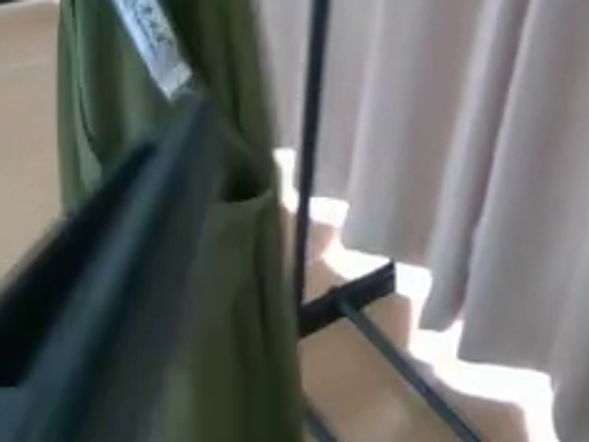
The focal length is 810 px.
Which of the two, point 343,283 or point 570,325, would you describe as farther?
point 343,283

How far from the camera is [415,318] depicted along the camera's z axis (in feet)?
4.125

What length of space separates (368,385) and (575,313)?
342 millimetres

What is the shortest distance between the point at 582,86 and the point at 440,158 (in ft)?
1.102

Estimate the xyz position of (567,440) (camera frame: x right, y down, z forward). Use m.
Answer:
(0.377, 0.303, 1.070)

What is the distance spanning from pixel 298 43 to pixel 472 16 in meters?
0.335

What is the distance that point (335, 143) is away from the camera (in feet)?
4.396

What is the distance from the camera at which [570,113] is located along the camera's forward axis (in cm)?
87.2

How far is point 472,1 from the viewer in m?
0.976

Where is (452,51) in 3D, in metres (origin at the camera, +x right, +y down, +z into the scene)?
(0.213, -0.224, 1.036)

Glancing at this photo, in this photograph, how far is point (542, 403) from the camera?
3.673 ft

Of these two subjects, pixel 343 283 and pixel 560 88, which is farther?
pixel 343 283

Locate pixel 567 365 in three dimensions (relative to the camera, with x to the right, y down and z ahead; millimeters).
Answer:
(356, 189, 1005)

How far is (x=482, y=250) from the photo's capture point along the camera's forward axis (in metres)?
1.055

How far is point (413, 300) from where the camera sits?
4.217 ft

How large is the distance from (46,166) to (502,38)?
37.74 inches

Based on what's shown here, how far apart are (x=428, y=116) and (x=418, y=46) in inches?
4.43

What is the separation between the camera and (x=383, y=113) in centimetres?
114.8

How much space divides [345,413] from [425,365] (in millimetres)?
141

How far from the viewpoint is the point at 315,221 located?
1437 millimetres
